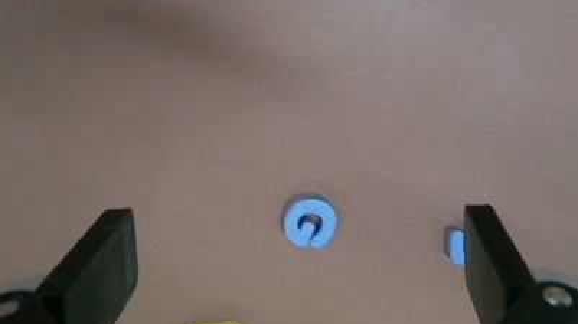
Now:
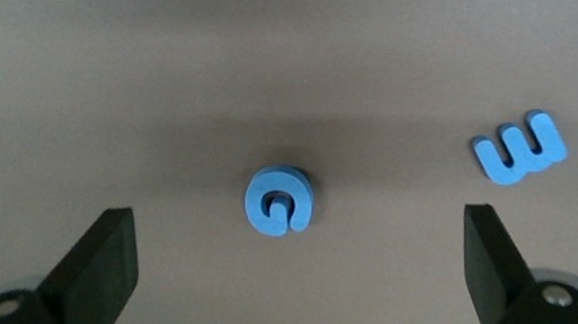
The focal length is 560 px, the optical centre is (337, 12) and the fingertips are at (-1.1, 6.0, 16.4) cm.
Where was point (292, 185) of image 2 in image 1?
[327, 213]
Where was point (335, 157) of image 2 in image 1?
[361, 201]
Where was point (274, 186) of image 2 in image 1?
[314, 210]
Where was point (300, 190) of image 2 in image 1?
[331, 218]
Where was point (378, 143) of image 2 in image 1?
[394, 199]
